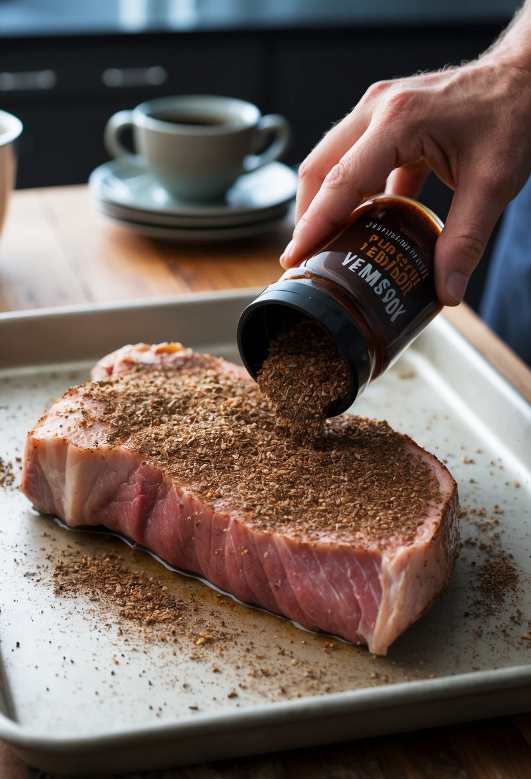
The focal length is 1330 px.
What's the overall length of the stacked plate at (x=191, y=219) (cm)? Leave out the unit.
13
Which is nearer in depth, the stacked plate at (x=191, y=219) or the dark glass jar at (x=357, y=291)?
dark glass jar
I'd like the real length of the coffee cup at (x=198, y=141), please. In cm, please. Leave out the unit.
12
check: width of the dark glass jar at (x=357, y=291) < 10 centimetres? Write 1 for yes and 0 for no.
1
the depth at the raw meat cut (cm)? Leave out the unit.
61
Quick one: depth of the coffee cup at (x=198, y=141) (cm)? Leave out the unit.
88
